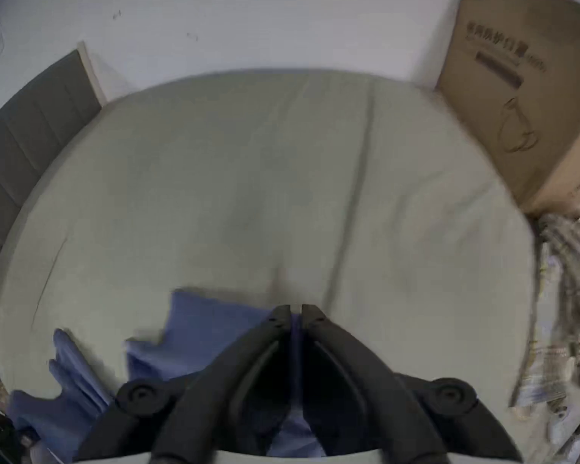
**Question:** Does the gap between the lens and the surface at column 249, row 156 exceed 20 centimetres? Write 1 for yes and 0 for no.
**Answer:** 1

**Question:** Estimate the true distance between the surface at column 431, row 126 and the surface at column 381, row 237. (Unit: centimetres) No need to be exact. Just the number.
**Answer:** 38

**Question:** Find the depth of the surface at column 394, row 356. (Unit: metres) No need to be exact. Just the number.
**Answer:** 0.19

